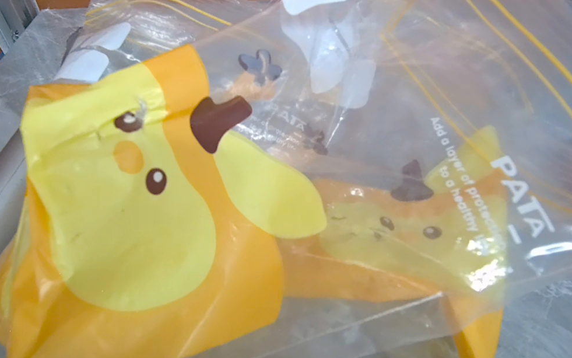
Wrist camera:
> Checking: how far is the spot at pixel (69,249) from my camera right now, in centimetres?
9.5 centimetres
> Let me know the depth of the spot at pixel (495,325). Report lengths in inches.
5.7 inches
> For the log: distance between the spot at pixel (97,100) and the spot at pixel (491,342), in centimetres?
15.0 centimetres
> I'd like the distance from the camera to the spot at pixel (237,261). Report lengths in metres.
0.129 metres
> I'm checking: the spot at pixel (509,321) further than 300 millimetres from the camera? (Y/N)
N
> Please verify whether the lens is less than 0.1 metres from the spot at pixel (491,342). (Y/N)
N
